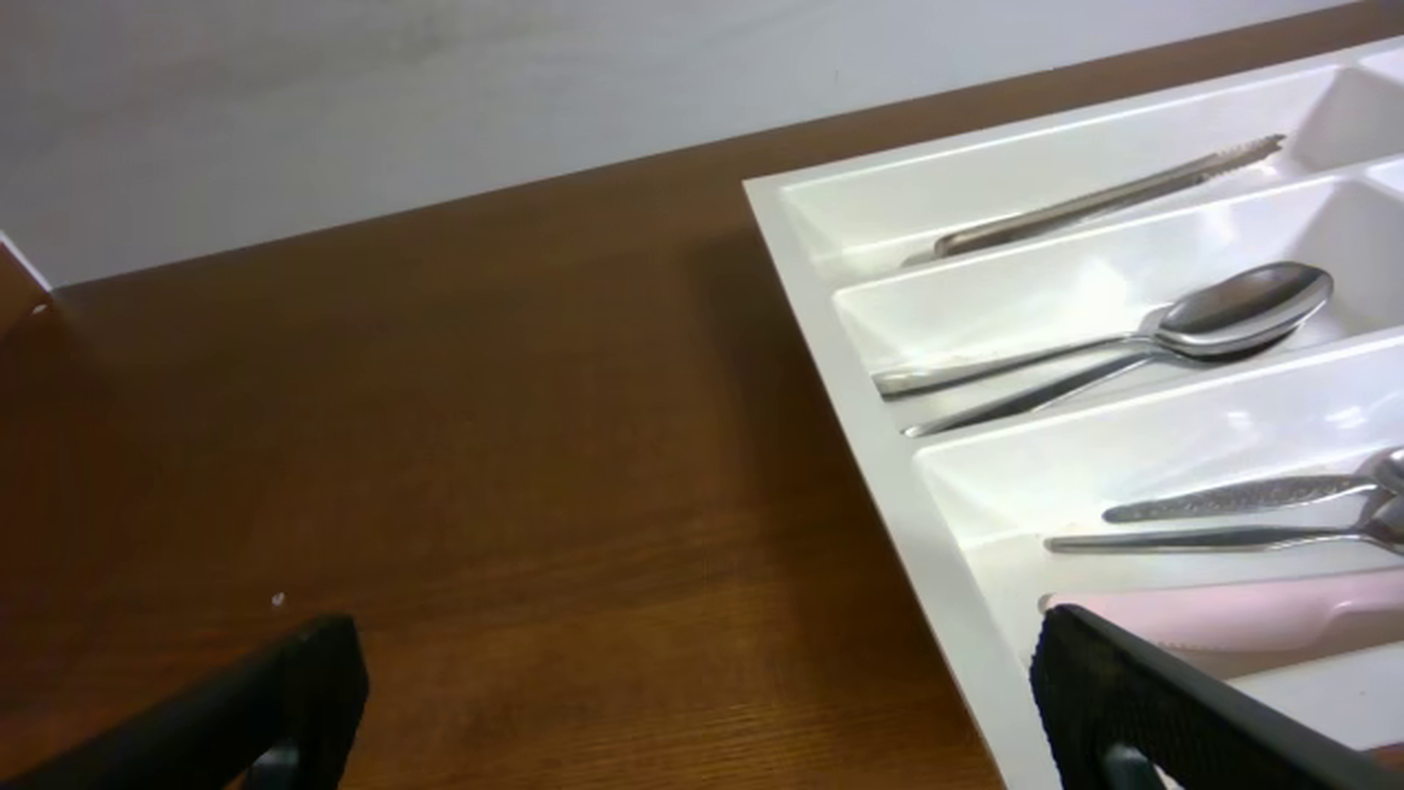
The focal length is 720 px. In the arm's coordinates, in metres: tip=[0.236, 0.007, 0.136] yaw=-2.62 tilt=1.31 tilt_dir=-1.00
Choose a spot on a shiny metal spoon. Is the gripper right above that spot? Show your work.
Shiny metal spoon: at (1304, 490)
Spot straight below the gripper: below the picture
Error right in the picture ≈ 0.197 m
Error up in the picture ≈ 0.122 m
Picture right, in the arm's axes = (cos(yaw), sin(yaw)) = (cos(-2.62), sin(-2.62)) = (-0.867, -0.498)
Picture up, in the arm's axes = (-sin(yaw), cos(yaw)) = (0.498, -0.867)
Move = error right × picture right + error up × picture up = 0.197 × (-0.867, -0.498) + 0.122 × (0.498, -0.867) = (-0.110, -0.204) m
New position = tip + move = (0.236, 0.007) + (-0.110, -0.204) = (0.126, -0.197) m
Distance to move = √((-0.110)² + (-0.204)²) = 0.232 m
Lined up (within 0.02 m)? 0.232 ≥ 0.02, so no
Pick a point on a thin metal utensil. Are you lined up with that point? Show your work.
Thin metal utensil: at (1124, 196)
Spot straight below the gripper: below the picture
Error right in the picture ≈ 0.221 m
Error up in the picture ≈ 0.333 m
Picture right, in the arm's axes = (cos(yaw), sin(yaw)) = (cos(-2.62), sin(-2.62)) = (-0.867, -0.498)
Picture up, in the arm's axes = (-sin(yaw), cos(yaw)) = (0.498, -0.867)
Move = error right × picture right + error up × picture up = 0.221 × (-0.867, -0.498) + 0.333 × (0.498, -0.867) = (-0.026, -0.399) m
New position = tip + move = (0.236, 0.007) + (-0.026, -0.399) = (0.210, -0.392) m
Distance to move = √((-0.026)² + (-0.399)²) = 0.400 m
Lined up (within 0.02 m)? 0.400 ≥ 0.02, so no
